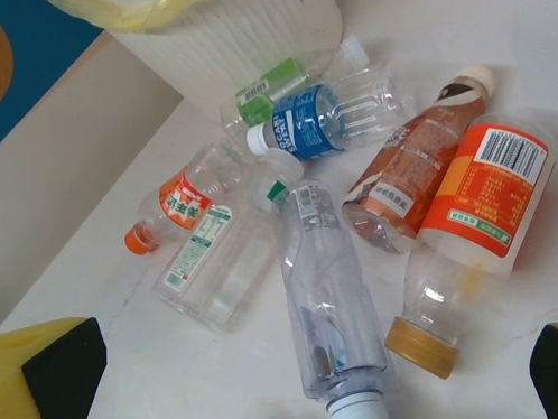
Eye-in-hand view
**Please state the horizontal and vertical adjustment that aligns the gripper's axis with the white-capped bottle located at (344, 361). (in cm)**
1.7 centimeters to the right and 13.5 centimeters down

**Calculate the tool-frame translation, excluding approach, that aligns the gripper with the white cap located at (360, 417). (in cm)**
2.4 centimeters to the right and 14.4 centimeters down

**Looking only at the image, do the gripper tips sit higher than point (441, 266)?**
no

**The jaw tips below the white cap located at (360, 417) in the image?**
no

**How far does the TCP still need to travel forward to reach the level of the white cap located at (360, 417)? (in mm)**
approx. 85 millimeters

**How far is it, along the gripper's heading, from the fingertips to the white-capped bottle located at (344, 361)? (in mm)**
approx. 114 millimeters

